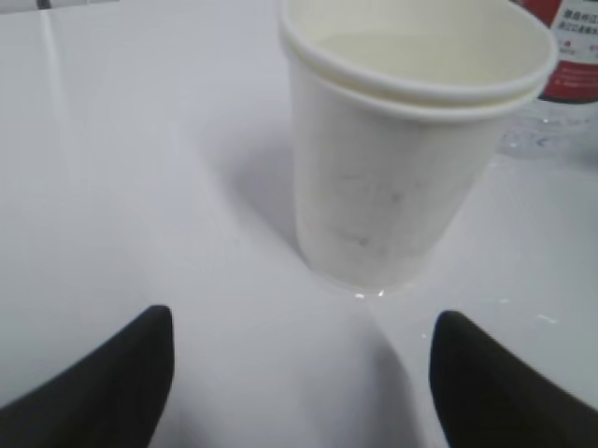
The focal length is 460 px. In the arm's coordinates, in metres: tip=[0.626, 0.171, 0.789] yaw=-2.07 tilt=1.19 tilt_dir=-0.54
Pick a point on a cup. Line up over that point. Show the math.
Cup: at (410, 150)
Spot straight below the gripper: (300, 366)
Gap right in the image: about 0.022 m
Gap up in the image: about 0.029 m
Image right, in the arm's axes = (cos(yaw), sin(yaw)) = (cos(-2.07), sin(-2.07)) = (-0.479, -0.878)
Image up, in the arm's axes = (-sin(yaw), cos(yaw)) = (0.878, -0.479)
Move = gap right * image right + gap up * image up = 0.022 * (-0.479, -0.878) + 0.029 * (0.878, -0.479) = (0.015, -0.033) m
New position = tip + move = (0.626, 0.171) + (0.015, -0.033) = (0.641, 0.138) m
Length of the move = sqrt(0.015^2 + (-0.033)^2) = 0.036 m
Lined up before the move (within 0.02 m)? 0.036 >= 0.02, so no
